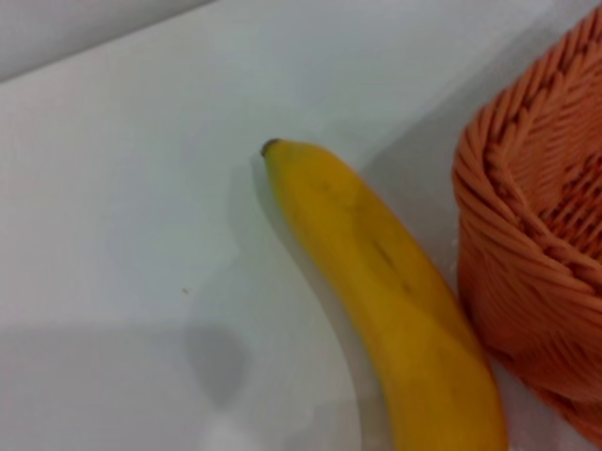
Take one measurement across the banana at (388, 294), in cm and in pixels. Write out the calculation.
Physical size ≈ 3.7 cm
Opposite edges: (348, 315), (437, 271)
Apparent size = √((437 - 348)² + (315 - 271)²) = 99 px
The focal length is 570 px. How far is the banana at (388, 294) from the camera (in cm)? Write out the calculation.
Distance from the camera = focal length · physical size / apparent size = 570 · 3.7 / 99 = 21.3 cm
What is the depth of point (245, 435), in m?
0.208
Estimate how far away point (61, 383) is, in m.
0.208
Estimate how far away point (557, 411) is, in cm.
22.1
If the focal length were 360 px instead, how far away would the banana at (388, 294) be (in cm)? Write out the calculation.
Distance from the camera = focal length · physical size / apparent size = 360 · 3.7 / 99 = 13.5 cm
